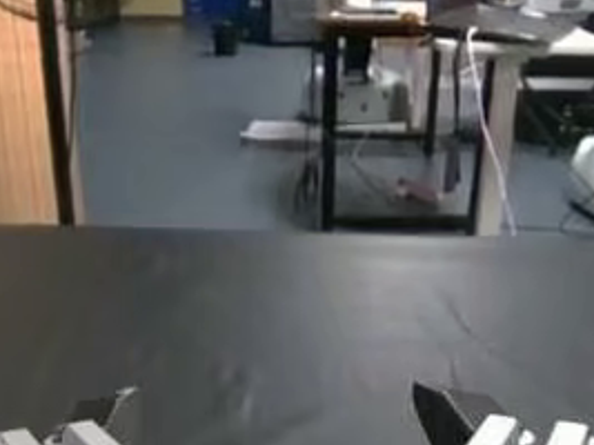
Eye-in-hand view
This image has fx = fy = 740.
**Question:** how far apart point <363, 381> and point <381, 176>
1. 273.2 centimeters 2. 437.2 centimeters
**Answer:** 1. 273.2 centimeters

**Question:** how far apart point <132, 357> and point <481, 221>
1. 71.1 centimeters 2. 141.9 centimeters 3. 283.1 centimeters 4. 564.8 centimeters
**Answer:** 2. 141.9 centimeters

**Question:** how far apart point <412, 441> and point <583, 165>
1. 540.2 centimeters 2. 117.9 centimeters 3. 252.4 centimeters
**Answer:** 3. 252.4 centimeters

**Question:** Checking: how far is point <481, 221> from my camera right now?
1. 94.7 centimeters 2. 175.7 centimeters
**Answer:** 2. 175.7 centimeters

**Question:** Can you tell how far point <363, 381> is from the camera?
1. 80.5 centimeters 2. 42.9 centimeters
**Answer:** 2. 42.9 centimeters

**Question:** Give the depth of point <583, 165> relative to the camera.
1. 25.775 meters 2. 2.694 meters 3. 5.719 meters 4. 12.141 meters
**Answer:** 2. 2.694 meters

